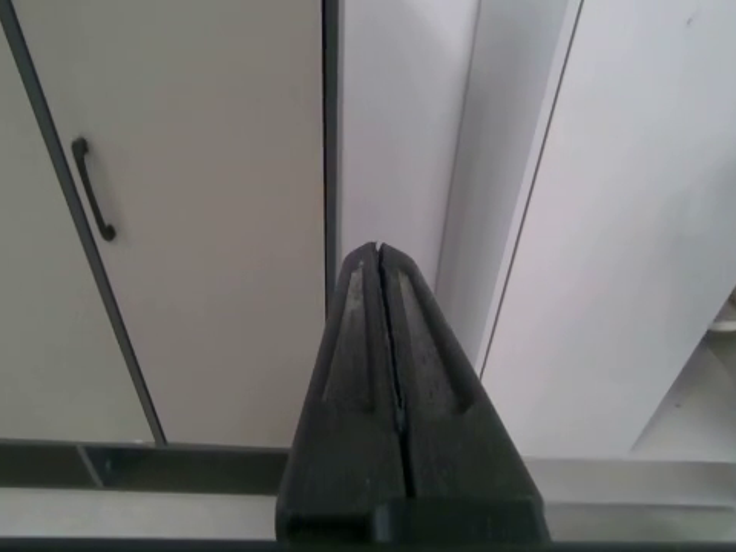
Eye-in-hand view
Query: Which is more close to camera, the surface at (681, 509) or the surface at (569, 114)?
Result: the surface at (569, 114)
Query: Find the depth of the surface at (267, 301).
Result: 54 centimeters
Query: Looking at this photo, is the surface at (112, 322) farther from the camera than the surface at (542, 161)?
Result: yes
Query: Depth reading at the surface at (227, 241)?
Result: 49 centimeters
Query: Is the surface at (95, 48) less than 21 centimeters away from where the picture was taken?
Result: no
